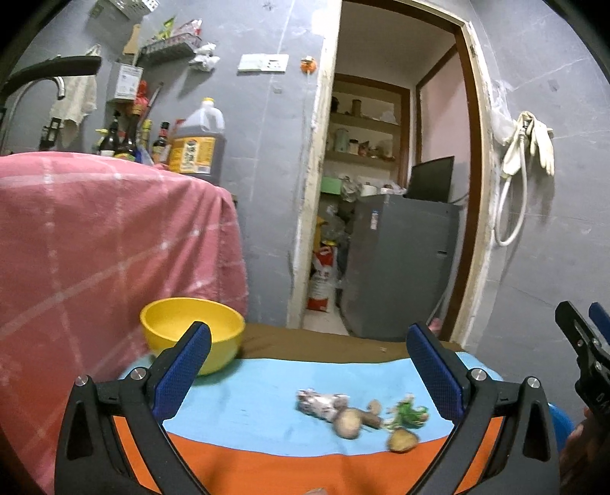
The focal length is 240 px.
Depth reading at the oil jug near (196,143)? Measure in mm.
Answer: 463
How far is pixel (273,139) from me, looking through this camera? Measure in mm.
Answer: 664
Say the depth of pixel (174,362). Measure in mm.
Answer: 71
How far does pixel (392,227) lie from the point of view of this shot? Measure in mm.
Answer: 1081
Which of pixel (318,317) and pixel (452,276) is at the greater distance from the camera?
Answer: pixel (318,317)
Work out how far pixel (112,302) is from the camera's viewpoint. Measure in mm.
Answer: 200
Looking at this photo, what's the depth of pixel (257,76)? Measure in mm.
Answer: 615
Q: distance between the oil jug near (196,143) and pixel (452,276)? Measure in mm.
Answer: 1290
